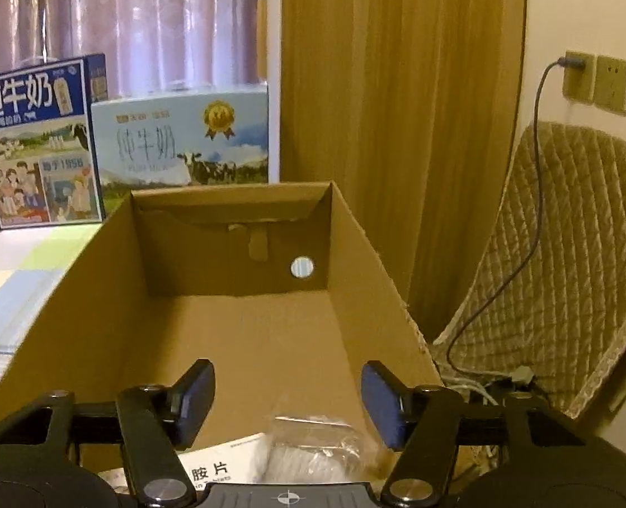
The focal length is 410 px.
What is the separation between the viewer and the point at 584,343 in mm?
523

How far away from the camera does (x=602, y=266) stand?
506 mm

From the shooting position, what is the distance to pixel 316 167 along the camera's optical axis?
0.784 metres

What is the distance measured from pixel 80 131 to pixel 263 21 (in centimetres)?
62.2

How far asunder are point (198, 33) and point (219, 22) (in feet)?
0.290

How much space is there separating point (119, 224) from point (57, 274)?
0.216 meters

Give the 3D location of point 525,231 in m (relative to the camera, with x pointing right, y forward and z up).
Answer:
(0.391, 0.698, 0.044)

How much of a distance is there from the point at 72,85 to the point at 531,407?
0.667m

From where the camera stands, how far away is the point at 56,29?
1187 mm

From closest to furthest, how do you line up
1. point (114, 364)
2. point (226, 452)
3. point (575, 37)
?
point (226, 452) → point (114, 364) → point (575, 37)

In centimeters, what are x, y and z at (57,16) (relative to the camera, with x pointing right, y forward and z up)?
(-93.9, 116.4, 91.0)

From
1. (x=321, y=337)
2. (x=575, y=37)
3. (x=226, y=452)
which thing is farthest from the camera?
(x=575, y=37)

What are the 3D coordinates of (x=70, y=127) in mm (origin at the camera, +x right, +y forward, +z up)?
(-373, 549, 201)

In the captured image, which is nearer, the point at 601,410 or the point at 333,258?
the point at 333,258

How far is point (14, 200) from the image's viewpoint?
58.3 cm

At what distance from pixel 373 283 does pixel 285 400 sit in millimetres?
131

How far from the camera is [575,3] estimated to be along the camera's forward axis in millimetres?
541

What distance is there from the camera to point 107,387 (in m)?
0.267

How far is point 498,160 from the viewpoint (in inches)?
32.97

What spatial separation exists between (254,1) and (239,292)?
1.261m

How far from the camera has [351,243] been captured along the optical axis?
13.61 inches

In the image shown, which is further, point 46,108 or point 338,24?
point 338,24

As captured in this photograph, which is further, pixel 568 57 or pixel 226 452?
pixel 568 57
